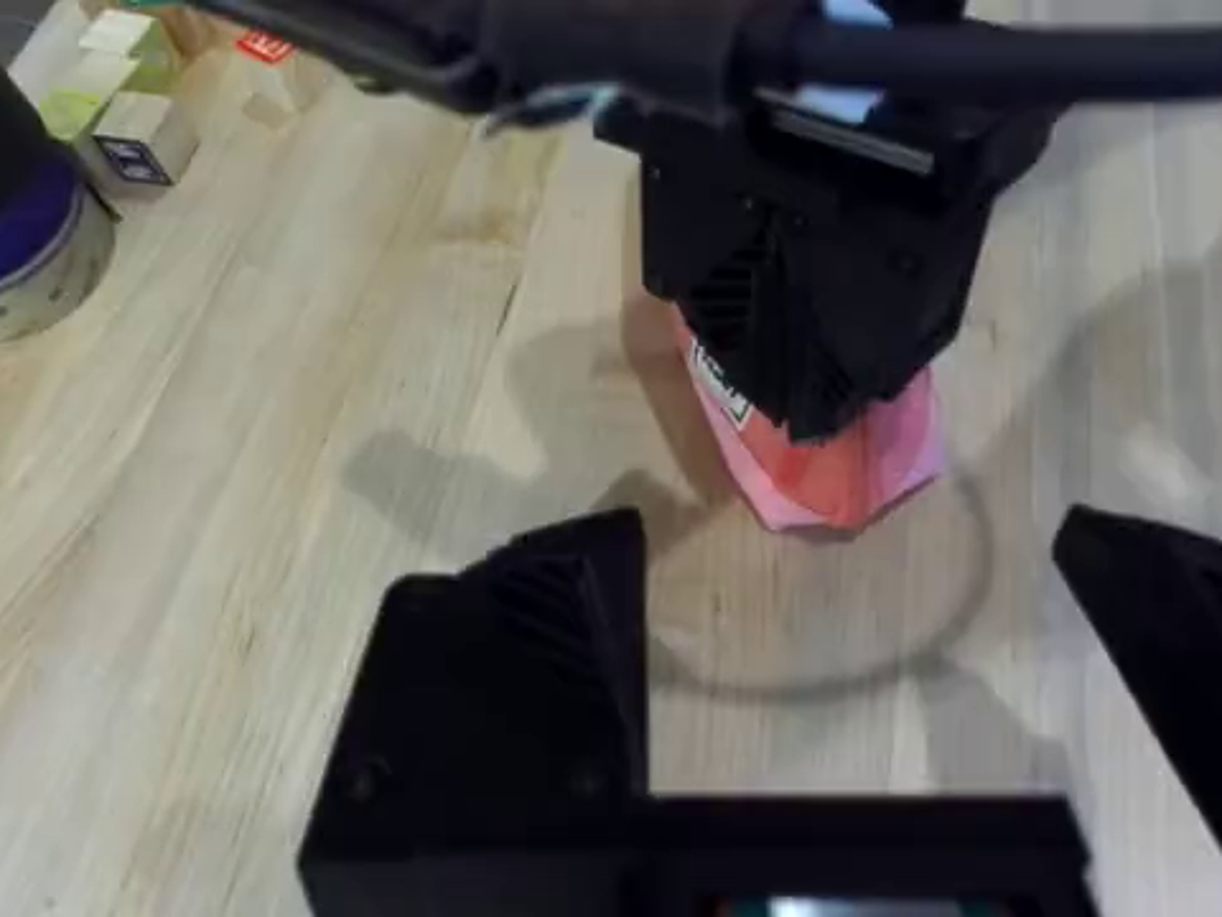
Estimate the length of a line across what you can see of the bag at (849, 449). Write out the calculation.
Real size ≈ 9.0 cm
Edges: (708, 425), (941, 466)
Apparent size = √((941 - 708)² + (466 - 425)²) = 237 px
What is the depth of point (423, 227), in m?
0.438
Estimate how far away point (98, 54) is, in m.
0.462
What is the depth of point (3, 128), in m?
0.378
